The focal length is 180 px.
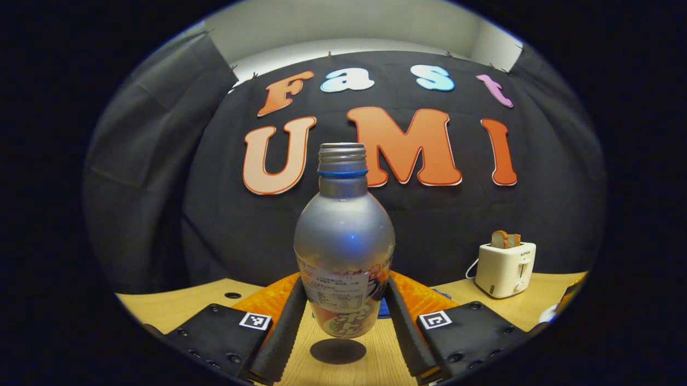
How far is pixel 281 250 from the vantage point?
415mm

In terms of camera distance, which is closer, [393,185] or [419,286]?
[419,286]

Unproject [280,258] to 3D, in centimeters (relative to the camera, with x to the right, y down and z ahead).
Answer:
(-16.6, 19.7, 41.2)

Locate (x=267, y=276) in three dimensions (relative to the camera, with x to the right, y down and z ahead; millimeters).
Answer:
(-213, 265, 409)

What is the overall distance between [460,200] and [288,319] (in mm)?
458

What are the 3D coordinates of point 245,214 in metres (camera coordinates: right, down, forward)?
(-0.281, 0.071, 0.448)

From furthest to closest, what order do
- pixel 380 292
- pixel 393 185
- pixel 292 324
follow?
pixel 393 185, pixel 380 292, pixel 292 324

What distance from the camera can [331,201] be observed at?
8.9cm

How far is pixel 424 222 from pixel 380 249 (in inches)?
13.85

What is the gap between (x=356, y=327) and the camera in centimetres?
10.1

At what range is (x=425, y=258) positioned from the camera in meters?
0.37

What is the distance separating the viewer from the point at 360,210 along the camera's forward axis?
0.09 m

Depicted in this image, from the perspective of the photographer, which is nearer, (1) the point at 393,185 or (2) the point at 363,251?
(2) the point at 363,251

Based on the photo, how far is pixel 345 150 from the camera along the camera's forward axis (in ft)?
0.28

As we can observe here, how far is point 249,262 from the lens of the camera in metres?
0.42

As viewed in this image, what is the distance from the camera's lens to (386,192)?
40.2 centimetres

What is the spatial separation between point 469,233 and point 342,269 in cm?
45.3

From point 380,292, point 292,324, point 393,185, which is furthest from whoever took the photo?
point 393,185

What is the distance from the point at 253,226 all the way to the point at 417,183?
0.45 metres

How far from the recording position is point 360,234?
81 mm

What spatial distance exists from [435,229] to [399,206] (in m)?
0.12

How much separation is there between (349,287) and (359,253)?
27 millimetres

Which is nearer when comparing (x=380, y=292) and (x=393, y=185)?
(x=380, y=292)
